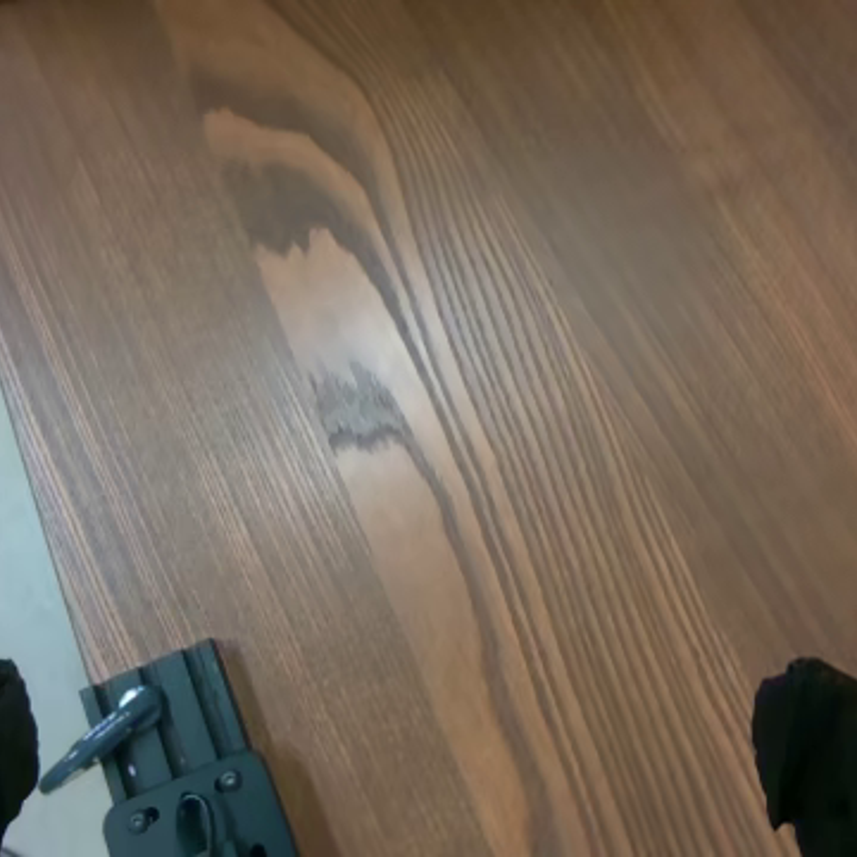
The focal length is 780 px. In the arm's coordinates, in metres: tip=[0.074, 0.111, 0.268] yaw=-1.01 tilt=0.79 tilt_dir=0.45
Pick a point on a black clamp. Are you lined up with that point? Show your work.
Black clamp: pixel (184, 772)
Going straight down, the gripper lands at: (337, 693)
Gap right in the picture ~ -0.066 m
Gap up in the picture ~ -0.034 m
Picture right, in the arm's axes = (cos(yaw), sin(yaw)) = (cos(-1.01), sin(-1.01)) = (0.532, -0.847)
Picture up, in the arm's axes = (-sin(yaw), cos(yaw)) = (0.847, 0.532)
Move = gap right * picture right + gap up * picture up = -0.066 * (0.532, -0.847) + (-0.034) * (0.847, 0.532) = (-0.064, 0.038) m
Goal = tip + move = (0.074, 0.111) + (-0.064, 0.038) = (0.010, 0.149) m
Distance to move = sqrt((-0.064)**2 + 0.038**2) = 0.074 m
Lined up (within 0.02 m)? 0.074 >= 0.02, so no
